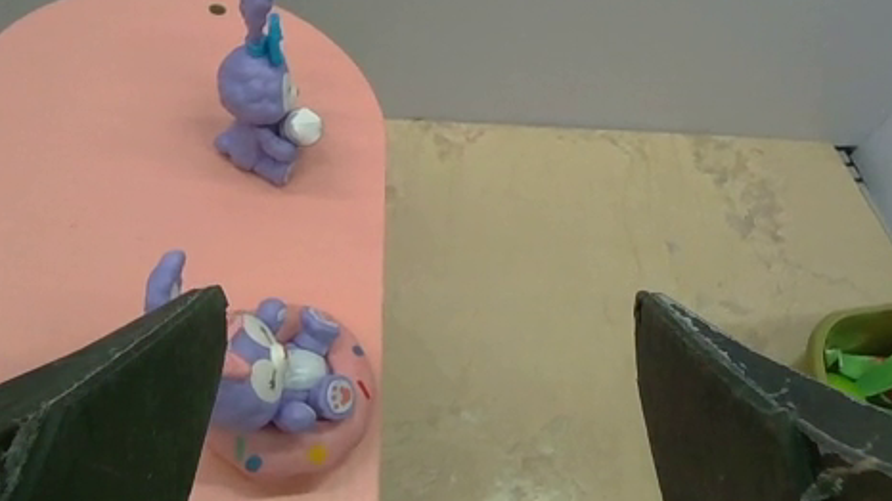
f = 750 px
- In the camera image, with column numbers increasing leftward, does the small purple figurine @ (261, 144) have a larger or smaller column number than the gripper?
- larger
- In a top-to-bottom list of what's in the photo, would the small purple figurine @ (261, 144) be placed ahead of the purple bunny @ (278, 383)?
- yes
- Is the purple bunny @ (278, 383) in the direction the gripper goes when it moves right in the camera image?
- no
